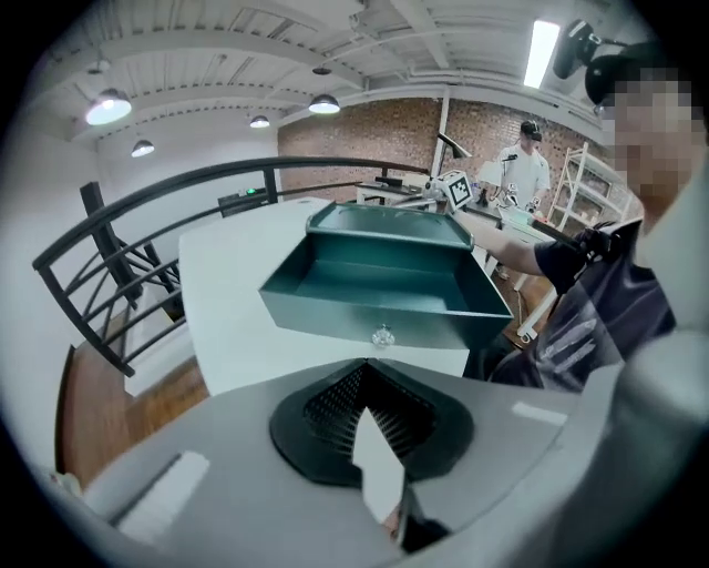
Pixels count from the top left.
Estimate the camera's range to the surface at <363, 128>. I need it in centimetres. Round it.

236

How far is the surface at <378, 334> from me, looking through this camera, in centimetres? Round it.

17

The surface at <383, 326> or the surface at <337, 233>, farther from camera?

surface at <337, 233>

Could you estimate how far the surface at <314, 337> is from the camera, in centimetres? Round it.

19

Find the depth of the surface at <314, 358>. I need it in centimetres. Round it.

17

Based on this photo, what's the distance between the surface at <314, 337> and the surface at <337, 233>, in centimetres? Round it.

14

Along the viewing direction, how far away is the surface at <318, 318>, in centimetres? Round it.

17

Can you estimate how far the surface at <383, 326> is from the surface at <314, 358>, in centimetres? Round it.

8

